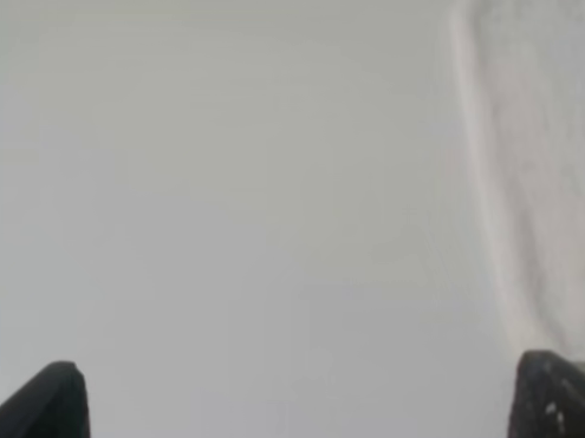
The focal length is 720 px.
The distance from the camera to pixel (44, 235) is 0.45 meters.
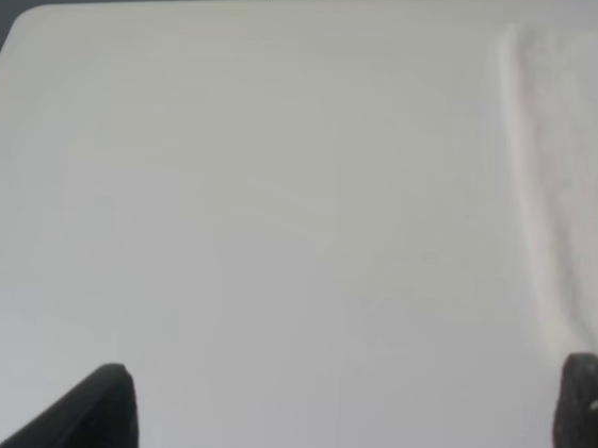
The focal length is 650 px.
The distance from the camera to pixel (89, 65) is 0.58 meters.
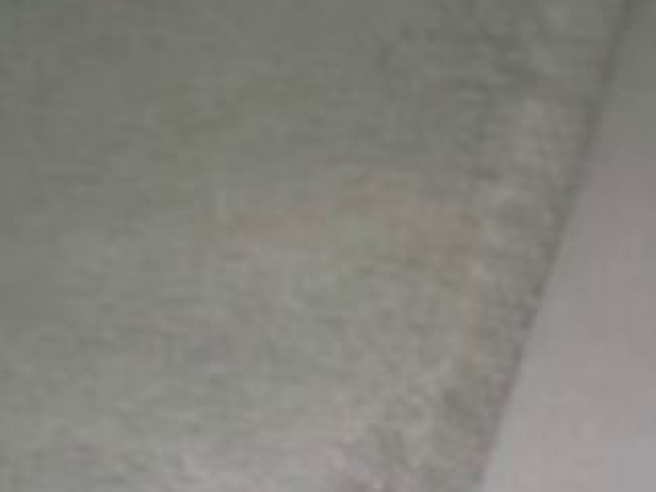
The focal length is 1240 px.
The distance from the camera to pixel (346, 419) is 0.11 meters.
